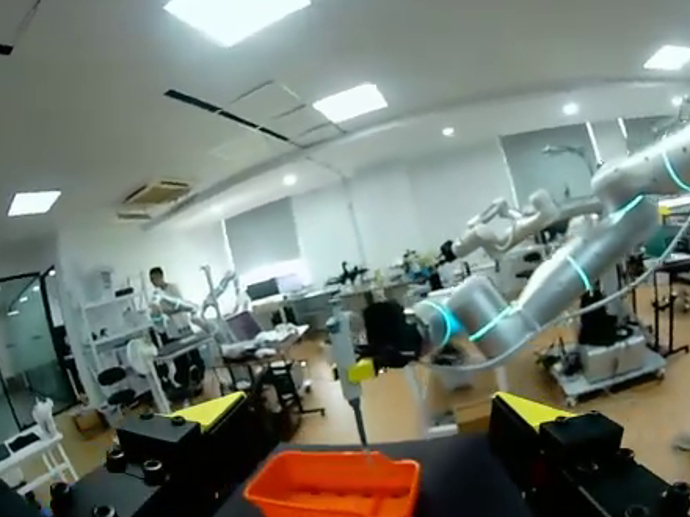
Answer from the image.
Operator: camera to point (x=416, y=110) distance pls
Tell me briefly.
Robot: Approximately 3.46 m.
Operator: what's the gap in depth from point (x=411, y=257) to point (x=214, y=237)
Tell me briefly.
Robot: By about 2.30 m.
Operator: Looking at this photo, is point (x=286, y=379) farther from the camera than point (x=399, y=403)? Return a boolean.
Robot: True
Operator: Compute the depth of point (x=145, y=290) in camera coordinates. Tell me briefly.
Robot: About 4.37 m.
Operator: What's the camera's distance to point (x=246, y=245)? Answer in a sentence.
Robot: That's 6.05 m.
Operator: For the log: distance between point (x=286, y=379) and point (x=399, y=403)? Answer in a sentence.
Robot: They're about 1.04 m apart.
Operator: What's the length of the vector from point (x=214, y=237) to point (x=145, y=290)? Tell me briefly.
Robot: Straight line: 2.24 m.
